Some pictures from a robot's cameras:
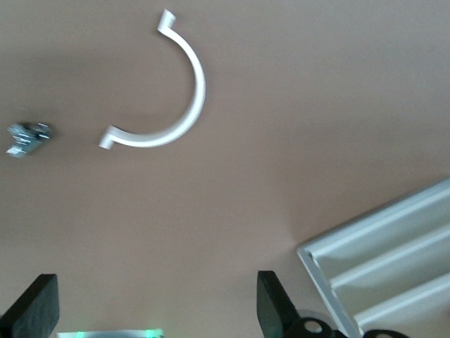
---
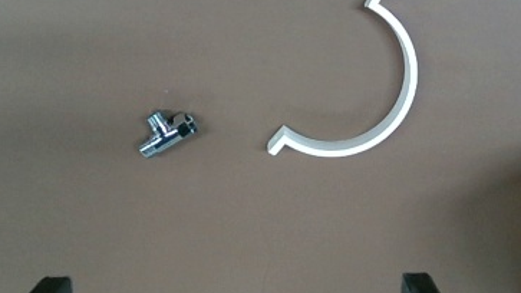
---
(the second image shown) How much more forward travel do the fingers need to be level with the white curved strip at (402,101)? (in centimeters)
38.0 cm in the pointing direction.

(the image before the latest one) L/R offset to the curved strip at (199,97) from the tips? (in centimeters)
Just about 3.4 cm to the right.

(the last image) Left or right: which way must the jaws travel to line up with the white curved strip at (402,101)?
Right, I think.

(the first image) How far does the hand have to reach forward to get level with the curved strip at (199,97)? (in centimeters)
About 28.9 cm, forward only.

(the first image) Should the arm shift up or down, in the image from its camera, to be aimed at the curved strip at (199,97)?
Head up to aim at the curved strip at (199,97).

